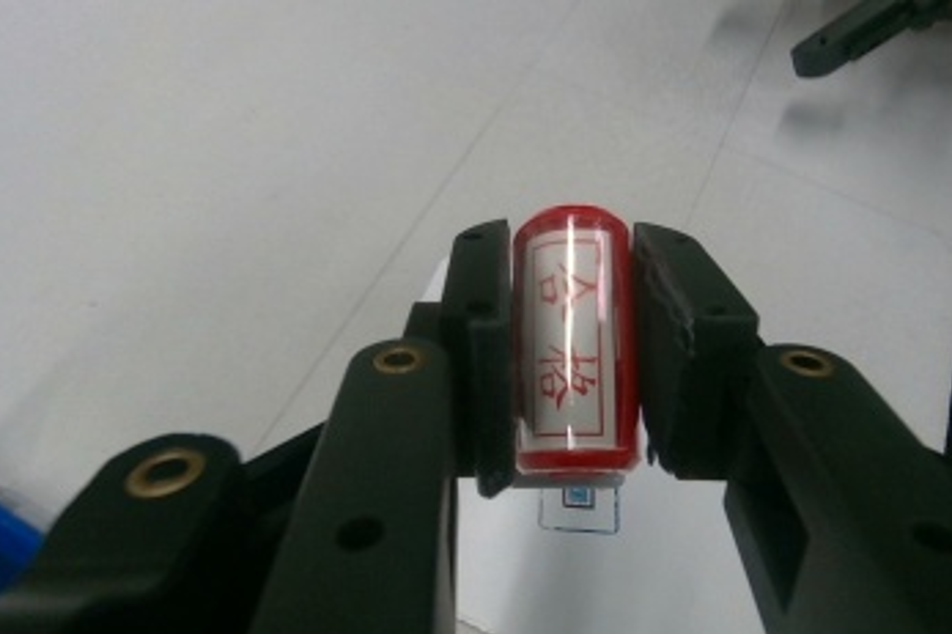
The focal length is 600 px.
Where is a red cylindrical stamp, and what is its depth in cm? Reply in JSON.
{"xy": [572, 242], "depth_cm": 10.7}
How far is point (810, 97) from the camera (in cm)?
27.3
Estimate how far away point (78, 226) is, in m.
0.211
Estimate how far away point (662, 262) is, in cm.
9.9
